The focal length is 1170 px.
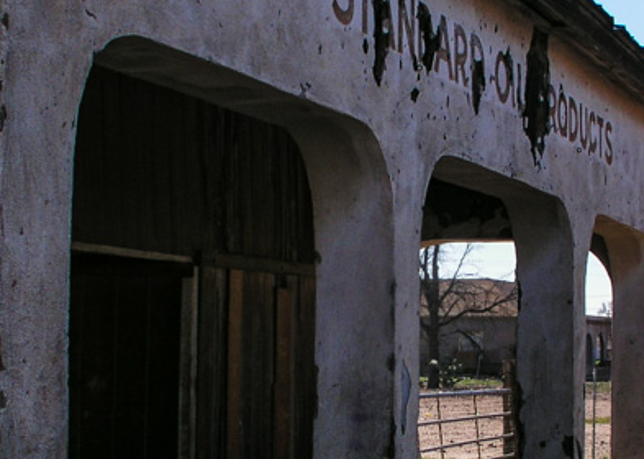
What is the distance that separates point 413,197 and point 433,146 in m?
0.41

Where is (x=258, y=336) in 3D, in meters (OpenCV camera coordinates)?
(-0.47, 0.80, 8.72)

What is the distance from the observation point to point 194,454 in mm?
7807

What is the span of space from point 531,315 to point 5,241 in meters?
5.01

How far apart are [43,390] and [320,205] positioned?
2165mm

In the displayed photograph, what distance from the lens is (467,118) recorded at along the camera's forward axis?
19.8 feet

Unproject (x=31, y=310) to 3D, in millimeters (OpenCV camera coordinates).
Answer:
(-774, 219, 3170)

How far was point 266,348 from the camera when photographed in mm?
8824

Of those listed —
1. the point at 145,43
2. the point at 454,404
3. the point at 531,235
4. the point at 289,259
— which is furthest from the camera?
the point at 454,404

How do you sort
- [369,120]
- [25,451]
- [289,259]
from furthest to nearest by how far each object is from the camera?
[289,259]
[369,120]
[25,451]

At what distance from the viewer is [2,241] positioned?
3085 millimetres

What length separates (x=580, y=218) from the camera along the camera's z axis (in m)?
7.75

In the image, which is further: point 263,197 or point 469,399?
point 469,399

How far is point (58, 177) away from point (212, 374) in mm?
4991

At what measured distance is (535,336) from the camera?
7551mm

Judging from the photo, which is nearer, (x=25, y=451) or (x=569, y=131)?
(x=25, y=451)

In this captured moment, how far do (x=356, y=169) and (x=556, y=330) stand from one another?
290 centimetres

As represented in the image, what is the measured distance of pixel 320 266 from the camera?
5192 millimetres

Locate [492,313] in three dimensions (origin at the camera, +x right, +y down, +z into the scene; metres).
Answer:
(8.89, 4.40, 60.67)

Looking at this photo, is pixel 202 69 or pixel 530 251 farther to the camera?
pixel 530 251

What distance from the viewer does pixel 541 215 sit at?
24.5ft

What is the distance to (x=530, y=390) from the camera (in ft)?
24.7

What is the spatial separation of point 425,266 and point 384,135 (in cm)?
3936
